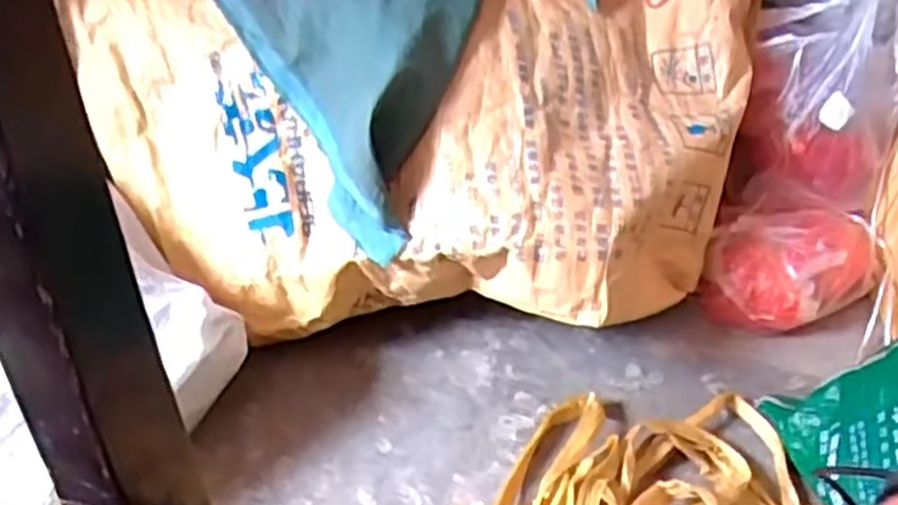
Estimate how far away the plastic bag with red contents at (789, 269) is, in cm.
108.6
